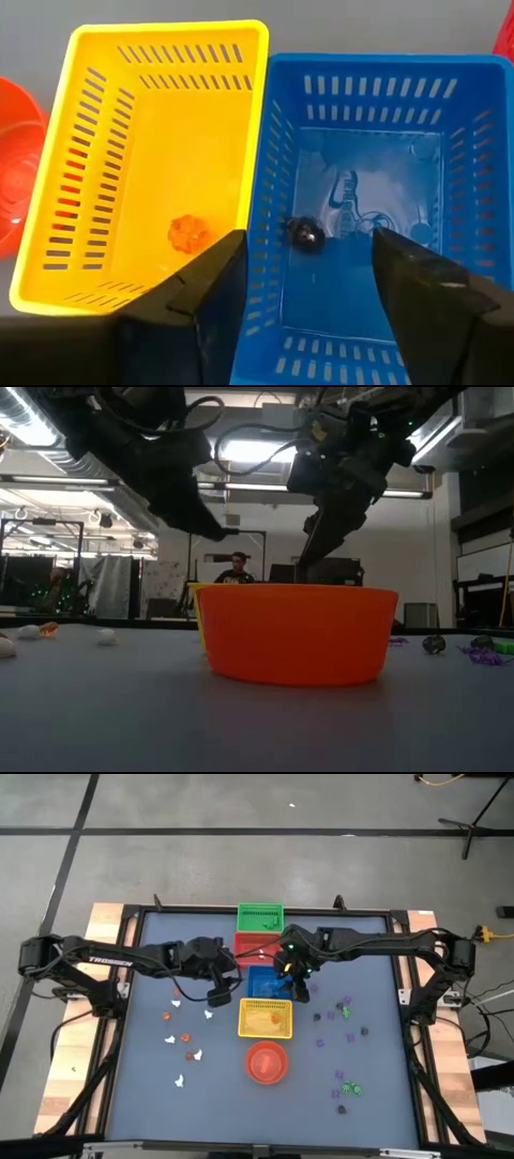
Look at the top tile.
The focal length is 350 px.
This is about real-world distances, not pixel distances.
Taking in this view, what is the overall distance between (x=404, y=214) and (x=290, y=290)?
7.8cm

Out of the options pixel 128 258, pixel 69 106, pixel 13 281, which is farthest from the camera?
pixel 128 258

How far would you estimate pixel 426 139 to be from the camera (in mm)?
200

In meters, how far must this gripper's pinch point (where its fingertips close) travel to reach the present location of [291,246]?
0.10

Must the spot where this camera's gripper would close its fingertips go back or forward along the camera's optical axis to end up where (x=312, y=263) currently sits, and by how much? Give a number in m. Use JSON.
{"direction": "forward", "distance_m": 0.091}

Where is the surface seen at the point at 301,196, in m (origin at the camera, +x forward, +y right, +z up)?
(0.210, 0.027, -0.002)

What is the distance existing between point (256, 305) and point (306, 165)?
0.09 m

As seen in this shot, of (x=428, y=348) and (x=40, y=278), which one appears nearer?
(x=428, y=348)

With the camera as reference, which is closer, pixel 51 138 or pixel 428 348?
pixel 428 348

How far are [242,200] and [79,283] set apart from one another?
0.374 ft

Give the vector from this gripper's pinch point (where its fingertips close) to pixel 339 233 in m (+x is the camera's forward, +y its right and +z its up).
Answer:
(0.091, 0.032, -0.005)

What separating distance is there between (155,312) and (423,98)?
6.68 inches

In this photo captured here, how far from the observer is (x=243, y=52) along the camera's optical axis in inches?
7.56

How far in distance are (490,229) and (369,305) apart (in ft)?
0.24

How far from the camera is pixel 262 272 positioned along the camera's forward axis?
17.1 cm

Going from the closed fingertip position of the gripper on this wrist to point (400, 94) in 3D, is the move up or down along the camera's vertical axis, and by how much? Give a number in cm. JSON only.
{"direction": "up", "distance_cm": 6.9}

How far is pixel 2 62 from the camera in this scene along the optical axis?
0.28m

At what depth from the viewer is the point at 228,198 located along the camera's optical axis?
218mm

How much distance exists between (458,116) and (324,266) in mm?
109

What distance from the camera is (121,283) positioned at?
0.21m

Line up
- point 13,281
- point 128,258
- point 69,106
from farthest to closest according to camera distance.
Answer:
point 128,258, point 69,106, point 13,281

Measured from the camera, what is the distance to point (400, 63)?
6.21 inches

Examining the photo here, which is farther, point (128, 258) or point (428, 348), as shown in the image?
point (128, 258)

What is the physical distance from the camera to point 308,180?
21.1 centimetres

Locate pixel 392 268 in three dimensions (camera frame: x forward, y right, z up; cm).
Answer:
(8.9, 3.5, -2.0)

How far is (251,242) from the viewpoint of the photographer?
155 mm

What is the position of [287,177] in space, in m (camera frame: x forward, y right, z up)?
(0.200, 0.018, 0.008)
